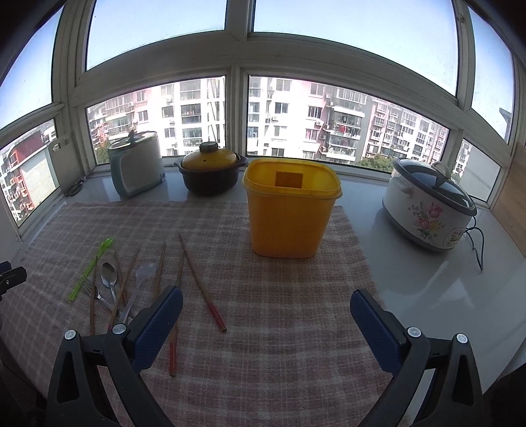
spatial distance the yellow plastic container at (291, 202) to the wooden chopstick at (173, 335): 24.1 centimetres.
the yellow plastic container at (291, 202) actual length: 17.1 centimetres.
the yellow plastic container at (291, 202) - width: 12.0 centimetres.
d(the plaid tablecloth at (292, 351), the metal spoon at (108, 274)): 32.8 centimetres.
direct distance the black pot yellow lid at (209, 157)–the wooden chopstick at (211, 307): 34.9 centimetres.
